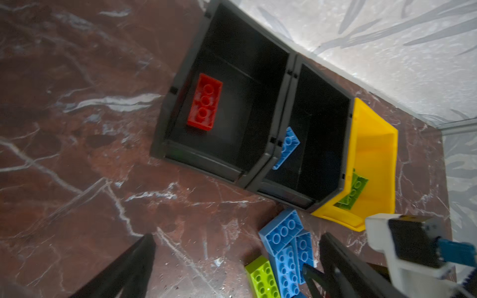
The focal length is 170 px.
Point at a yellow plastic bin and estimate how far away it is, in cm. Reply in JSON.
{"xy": [373, 135], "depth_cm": 31.0}
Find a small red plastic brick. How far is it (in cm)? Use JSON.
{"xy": [201, 118], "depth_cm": 21.6}
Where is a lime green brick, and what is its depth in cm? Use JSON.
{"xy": [260, 276], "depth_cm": 22.3}
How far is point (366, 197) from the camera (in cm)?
29.9
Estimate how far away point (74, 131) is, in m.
0.18
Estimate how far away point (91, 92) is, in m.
0.19
